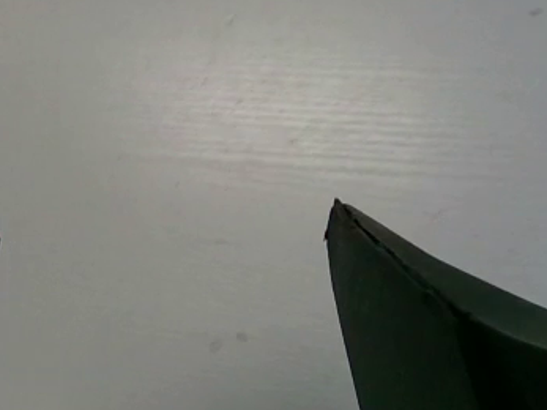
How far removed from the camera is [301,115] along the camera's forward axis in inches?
13.64

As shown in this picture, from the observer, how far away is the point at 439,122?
34.0 centimetres

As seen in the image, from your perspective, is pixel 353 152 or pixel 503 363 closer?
pixel 503 363

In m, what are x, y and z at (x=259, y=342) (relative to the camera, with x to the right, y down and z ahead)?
(-0.008, 0.073, 0.340)

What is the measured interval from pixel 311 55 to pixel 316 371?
0.560 feet

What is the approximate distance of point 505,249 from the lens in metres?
0.333

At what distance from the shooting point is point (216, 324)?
1.123ft

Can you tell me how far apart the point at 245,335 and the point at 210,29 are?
6.87 inches

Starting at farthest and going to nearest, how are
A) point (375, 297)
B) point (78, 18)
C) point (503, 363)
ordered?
1. point (78, 18)
2. point (375, 297)
3. point (503, 363)

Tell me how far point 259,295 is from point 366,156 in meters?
0.095

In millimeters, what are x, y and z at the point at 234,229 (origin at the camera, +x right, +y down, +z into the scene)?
(-22, 13, 345)

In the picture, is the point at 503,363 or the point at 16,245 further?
the point at 16,245

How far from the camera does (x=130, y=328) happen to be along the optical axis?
0.346 m

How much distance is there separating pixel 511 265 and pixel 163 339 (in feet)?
0.609

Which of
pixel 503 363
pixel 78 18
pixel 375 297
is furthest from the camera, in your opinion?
pixel 78 18

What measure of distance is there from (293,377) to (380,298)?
232 mm

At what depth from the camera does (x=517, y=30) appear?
340 mm

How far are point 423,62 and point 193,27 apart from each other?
13.1 centimetres

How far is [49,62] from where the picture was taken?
363 mm

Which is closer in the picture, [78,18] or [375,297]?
[375,297]

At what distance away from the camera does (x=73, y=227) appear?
1.160ft

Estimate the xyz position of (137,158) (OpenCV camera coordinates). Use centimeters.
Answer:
(-7.9, -2.7, 35.3)

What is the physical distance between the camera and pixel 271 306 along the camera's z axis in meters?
0.341
